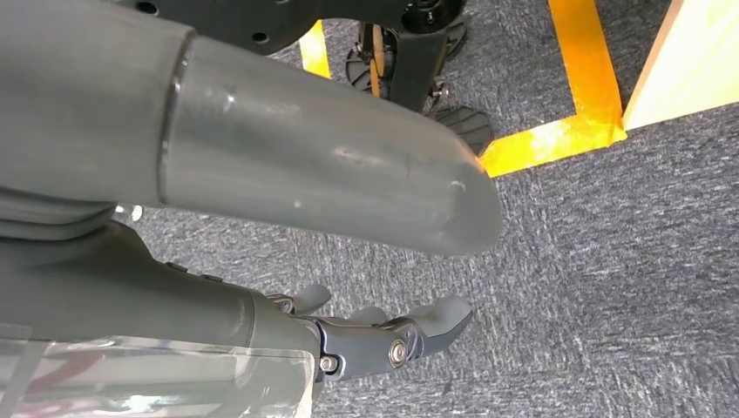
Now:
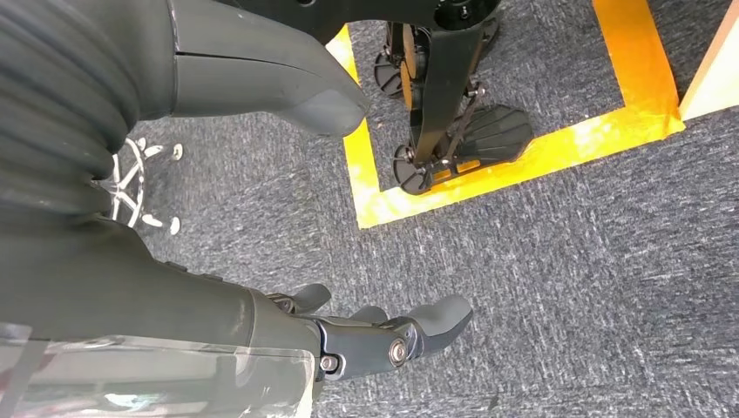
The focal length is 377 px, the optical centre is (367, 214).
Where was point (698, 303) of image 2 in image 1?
[630, 296]
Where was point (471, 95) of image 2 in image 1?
[436, 95]
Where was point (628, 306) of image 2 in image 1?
[571, 298]
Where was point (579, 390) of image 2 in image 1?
[525, 376]
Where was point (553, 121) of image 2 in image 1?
[512, 124]
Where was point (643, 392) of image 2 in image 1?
[580, 377]
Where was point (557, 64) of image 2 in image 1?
[518, 70]
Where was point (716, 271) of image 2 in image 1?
[646, 268]
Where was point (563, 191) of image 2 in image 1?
[518, 190]
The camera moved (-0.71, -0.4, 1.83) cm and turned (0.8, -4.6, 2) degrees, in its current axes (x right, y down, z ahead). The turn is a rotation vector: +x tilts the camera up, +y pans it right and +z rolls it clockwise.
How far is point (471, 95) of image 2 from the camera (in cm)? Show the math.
Match in image 1: (436, 95)
Lens distortion: small
Without the rotation = (436, 95) rotated by (-0.8, 4.6, -2) degrees = (463, 96)
Shift in x = 463 - 471 = -8 px, too small to triangulate
Depth by eye: about 43.8 cm
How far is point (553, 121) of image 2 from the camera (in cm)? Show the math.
Match in image 1: (512, 124)
Lens distortion: small
Without the rotation = (512, 124) rotated by (-0.8, 4.6, -2) degrees = (544, 121)
Shift in x = 544 - 553 = -9 px, too small to triangulate
Depth by eye: about 60.4 cm
